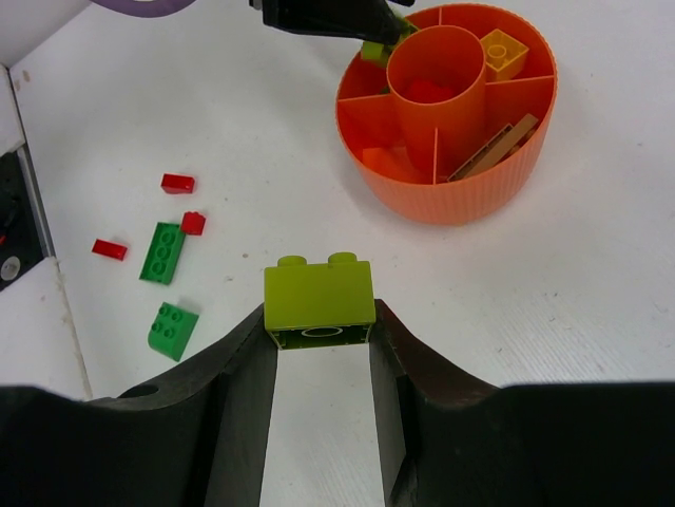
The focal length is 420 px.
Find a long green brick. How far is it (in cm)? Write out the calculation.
Position in the image: (162, 256)
Edges: (154, 281), (173, 224)
Apparent span = sqrt((173 - 154)**2 + (281 - 224)**2) = 60 px
True span ~ 6.2 cm
Distance from the camera = focal length * true span / apparent span = 420 * 6.2 / 60 = 43.4 cm
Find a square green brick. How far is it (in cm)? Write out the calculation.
Position in the image: (320, 305)
Edges: (264, 304), (374, 297)
Apparent span = sqrt((374 - 264)**2 + (304 - 297)**2) = 110 px
True span ~ 3.2 cm
Distance from the camera = focal length * true span / apparent span = 420 * 3.2 / 110 = 12.2 cm
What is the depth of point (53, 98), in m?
0.584
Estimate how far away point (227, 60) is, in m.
0.497
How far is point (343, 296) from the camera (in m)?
0.122
